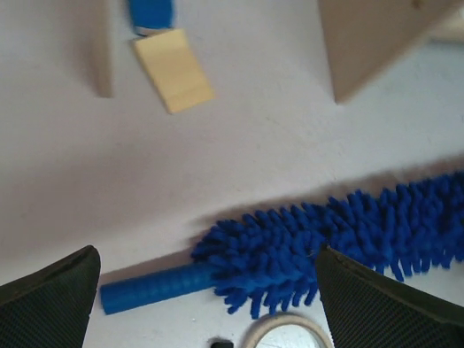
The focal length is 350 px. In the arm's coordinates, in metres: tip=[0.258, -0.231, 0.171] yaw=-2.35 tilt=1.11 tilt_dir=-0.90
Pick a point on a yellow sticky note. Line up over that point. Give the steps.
Yellow sticky note: pixel (168, 59)
Where the gripper would land: (167, 270)
Offset right in the image ≈ -0.002 m
Offset up in the image ≈ 0.201 m
Image right, in the arm's axes = (cos(yaw), sin(yaw)) = (cos(-2.35), sin(-2.35)) = (-0.703, -0.711)
Image up, in the arm's axes = (-sin(yaw), cos(yaw)) = (0.711, -0.703)
Move = offset right * image right + offset up * image up = -0.002 * (-0.703, -0.711) + 0.201 * (0.711, -0.703) = (0.144, -0.140) m
Goal = tip + move = (0.258, -0.231) + (0.144, -0.140) = (0.402, -0.371) m
Distance to move = sqrt(0.144^2 + (-0.140)^2) = 0.201 m
Lined up to begin with (within 0.02 m)? 0.201 >= 0.02, so no
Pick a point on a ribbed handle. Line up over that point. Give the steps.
Ribbed handle: pixel (123, 296)
Where the gripper would land: (167, 270)
Offset right in the image ≈ -0.033 m
Offset up in the image ≈ -0.020 m
Image right, in the arm's axes = (cos(yaw), sin(yaw)) = (cos(-2.35), sin(-2.35)) = (-0.703, -0.711)
Image up, in the arm's axes = (-sin(yaw), cos(yaw)) = (0.711, -0.703)
Move = offset right * image right + offset up * image up = -0.033 * (-0.703, -0.711) + (-0.020) * (0.711, -0.703) = (0.009, 0.038) m
Goal = tip + move = (0.258, -0.231) + (0.009, 0.038) = (0.267, -0.193) m
Distance to move = sqrt(0.009^2 + 0.038^2) = 0.039 m
Lined up to begin with (within 0.02 m)? 0.039 >= 0.02, so no
